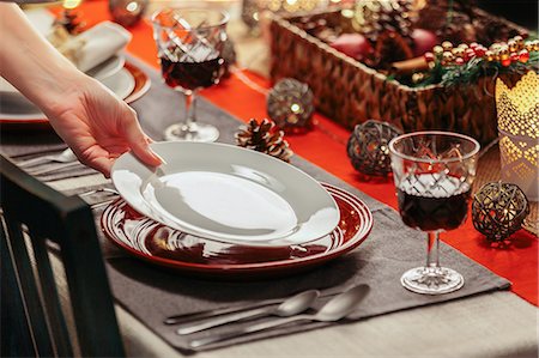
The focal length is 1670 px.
| measured depth of pixel (56, 163) | 2.02 m. |
| the wine glass located at (432, 196)/the wicker basket located at (375, 88) farther from lens | The wicker basket. |
| pixel (300, 91) to the wine glass located at (432, 196) dist | 0.56 m. |
| the white dinner plate located at (226, 194) depth estimate | 1.81 m. |
| the spoon located at (321, 316) depth value | 1.61 m. |
| lens-to-pixel (14, 52) distance | 1.93 m. |
